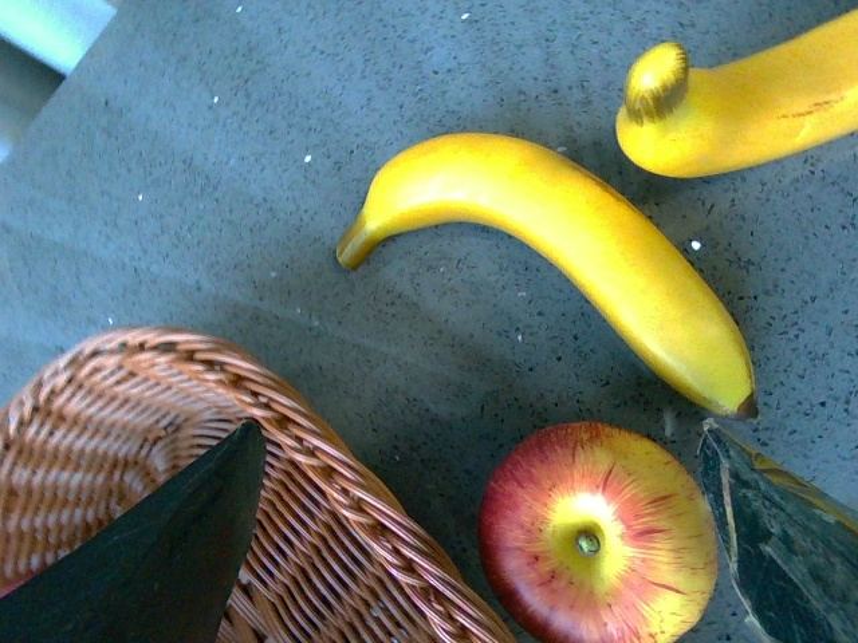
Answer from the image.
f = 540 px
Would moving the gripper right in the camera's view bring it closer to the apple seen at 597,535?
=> yes
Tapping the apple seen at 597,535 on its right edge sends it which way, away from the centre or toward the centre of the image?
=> toward the centre
